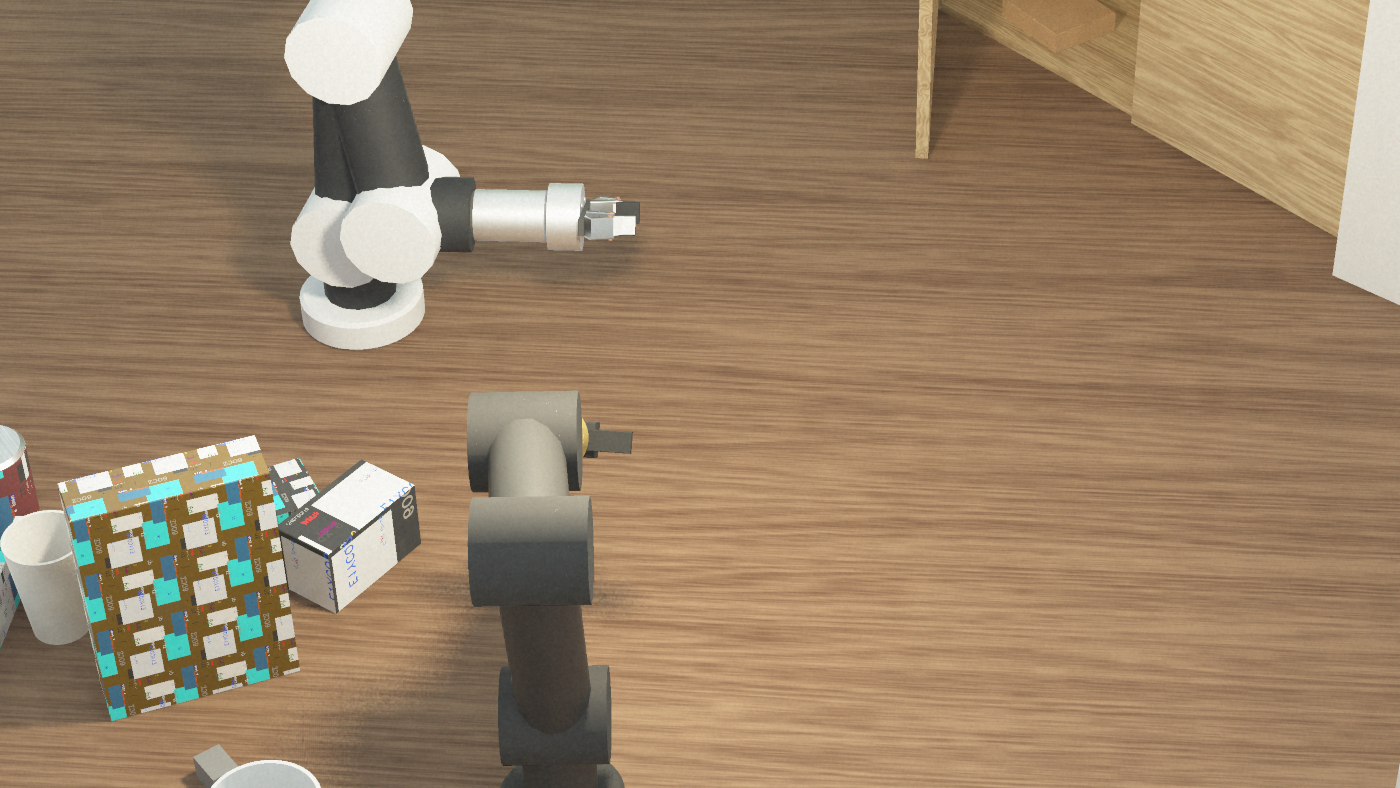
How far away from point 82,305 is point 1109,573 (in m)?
1.126

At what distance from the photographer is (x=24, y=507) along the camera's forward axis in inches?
105.26

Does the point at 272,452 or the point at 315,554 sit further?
the point at 272,452

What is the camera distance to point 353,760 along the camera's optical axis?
2.475m

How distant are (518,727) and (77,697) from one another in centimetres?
47.8

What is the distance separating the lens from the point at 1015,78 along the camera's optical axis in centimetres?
331.7

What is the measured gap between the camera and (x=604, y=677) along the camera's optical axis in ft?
7.591

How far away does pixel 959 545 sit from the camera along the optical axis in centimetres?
267.6

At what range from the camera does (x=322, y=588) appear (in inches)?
102.90

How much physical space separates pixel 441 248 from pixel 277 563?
467 millimetres

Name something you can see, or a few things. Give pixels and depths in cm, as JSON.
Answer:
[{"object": "cup", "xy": [46, 576], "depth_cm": 253.6}, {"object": "block", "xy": [212, 765], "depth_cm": 244.3}]

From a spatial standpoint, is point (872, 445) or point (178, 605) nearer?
point (178, 605)

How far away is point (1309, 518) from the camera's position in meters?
2.693

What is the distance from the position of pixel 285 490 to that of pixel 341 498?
0.311 ft

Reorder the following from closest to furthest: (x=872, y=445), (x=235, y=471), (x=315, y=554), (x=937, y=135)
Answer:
1. (x=235, y=471)
2. (x=315, y=554)
3. (x=872, y=445)
4. (x=937, y=135)

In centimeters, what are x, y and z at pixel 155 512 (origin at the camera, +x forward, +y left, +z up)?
(240.2, 45.8, -10.0)

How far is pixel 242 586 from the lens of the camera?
2.483 meters

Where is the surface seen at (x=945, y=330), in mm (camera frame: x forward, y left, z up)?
(2939, -253, 65)
